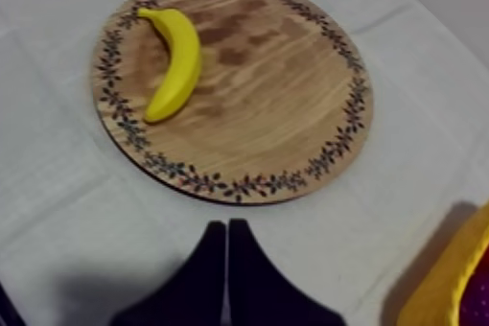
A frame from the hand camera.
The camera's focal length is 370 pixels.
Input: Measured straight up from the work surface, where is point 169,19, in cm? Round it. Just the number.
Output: 3
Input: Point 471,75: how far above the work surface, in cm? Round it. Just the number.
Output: 0
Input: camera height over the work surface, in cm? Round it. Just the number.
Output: 31
